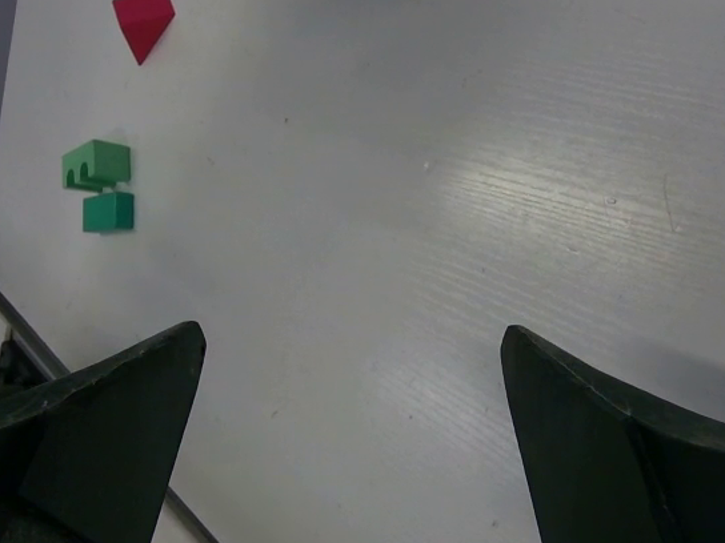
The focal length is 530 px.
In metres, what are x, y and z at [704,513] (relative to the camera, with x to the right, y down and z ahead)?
(0.039, 0.028, 0.058)

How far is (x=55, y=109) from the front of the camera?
531 mm

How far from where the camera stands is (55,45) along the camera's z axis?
1.754 feet

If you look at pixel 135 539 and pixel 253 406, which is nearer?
pixel 135 539

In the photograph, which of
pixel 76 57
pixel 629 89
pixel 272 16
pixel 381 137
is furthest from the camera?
pixel 76 57

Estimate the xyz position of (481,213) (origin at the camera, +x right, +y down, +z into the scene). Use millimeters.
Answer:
(54, -26, 237)

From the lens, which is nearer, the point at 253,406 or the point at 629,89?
the point at 629,89

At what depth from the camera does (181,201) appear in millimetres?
385

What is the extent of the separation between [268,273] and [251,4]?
177mm

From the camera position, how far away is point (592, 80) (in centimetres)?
20.7

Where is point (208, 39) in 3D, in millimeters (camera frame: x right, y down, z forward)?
(-109, -165, 369)

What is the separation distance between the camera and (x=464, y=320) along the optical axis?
24.1 cm

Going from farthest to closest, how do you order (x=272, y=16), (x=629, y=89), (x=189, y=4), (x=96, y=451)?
(x=189, y=4) → (x=272, y=16) → (x=629, y=89) → (x=96, y=451)

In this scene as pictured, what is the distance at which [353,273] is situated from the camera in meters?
0.283

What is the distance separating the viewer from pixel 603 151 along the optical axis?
8.06 inches

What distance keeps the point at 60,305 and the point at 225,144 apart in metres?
0.285

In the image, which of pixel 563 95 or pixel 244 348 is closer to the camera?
pixel 563 95

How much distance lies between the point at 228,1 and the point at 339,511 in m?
0.334

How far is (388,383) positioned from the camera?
0.267 meters

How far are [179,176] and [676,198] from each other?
32.4cm

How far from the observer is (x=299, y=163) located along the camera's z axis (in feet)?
1.015

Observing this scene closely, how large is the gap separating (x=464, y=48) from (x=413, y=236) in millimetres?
92
